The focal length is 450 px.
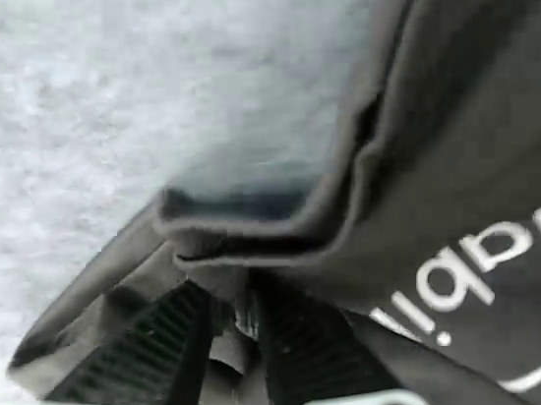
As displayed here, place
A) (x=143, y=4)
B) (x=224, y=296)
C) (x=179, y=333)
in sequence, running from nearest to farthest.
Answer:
1. (x=143, y=4)
2. (x=179, y=333)
3. (x=224, y=296)

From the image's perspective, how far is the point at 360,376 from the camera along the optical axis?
86 millimetres

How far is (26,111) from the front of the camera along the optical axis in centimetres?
8.9

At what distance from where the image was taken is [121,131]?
93 mm

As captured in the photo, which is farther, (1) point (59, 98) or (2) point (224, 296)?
(2) point (224, 296)

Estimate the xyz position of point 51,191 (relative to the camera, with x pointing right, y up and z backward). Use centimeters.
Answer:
(-5.2, 0.3, -10.4)

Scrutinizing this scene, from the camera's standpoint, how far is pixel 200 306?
10.8 centimetres

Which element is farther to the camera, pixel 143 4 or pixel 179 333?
pixel 179 333

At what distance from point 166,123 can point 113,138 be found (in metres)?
0.013

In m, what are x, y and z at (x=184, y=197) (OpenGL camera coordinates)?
(-0.020, 0.001, -0.105)

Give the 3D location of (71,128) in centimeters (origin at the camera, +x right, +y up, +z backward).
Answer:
(-4.2, 1.6, -9.2)

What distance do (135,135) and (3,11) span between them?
32 millimetres

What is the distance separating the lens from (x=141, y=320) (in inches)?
3.90

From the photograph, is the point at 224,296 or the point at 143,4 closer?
the point at 143,4

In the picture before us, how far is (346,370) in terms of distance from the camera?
0.088 m

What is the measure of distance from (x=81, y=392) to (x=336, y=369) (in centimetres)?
4.8

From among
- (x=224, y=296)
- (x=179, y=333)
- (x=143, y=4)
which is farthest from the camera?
(x=224, y=296)

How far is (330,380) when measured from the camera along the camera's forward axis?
8.5 cm

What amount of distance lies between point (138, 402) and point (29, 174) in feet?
0.188

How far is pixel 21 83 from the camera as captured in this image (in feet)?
0.279

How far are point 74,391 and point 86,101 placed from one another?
5.6cm

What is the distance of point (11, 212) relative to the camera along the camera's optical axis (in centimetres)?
11.0
